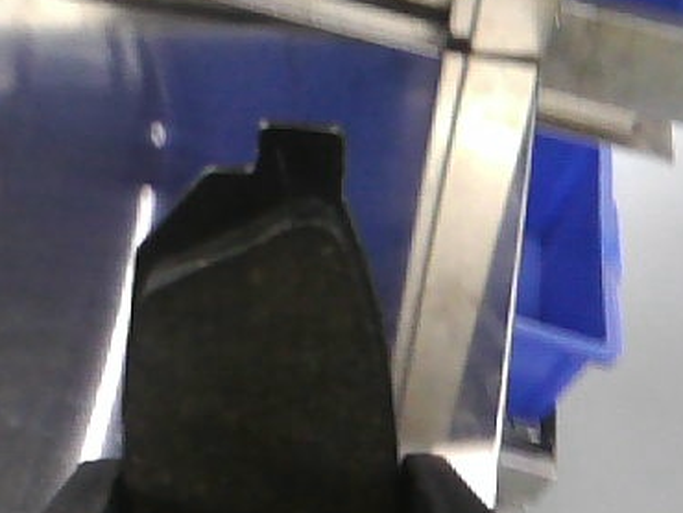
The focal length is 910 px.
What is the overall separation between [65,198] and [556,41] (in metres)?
0.357

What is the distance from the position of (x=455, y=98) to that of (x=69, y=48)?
0.821 ft

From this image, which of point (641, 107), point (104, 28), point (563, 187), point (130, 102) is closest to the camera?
point (130, 102)

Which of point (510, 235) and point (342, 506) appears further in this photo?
point (510, 235)

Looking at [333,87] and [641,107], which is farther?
[641,107]

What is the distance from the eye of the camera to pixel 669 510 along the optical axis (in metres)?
1.127

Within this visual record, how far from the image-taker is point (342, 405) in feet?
0.365

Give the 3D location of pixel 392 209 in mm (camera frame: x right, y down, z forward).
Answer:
(27, -26, 504)

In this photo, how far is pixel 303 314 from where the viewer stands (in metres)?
0.110

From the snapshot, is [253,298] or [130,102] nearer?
[253,298]

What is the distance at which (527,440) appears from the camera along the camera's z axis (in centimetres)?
108.1

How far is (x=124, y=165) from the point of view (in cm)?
51.9

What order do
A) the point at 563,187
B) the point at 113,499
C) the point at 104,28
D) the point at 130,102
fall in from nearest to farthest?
the point at 113,499, the point at 130,102, the point at 104,28, the point at 563,187

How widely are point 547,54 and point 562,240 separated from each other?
580 mm

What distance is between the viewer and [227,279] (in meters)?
0.109

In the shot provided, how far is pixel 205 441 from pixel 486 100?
0.488 m

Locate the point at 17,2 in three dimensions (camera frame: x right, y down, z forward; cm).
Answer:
(-22.3, -17.5, 62.2)

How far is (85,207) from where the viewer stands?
1.612 feet

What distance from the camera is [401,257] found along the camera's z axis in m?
0.478

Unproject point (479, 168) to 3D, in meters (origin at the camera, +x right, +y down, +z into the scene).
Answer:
(0.077, -0.049, 0.529)

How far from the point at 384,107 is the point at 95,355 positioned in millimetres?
247

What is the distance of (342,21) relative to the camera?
635 mm
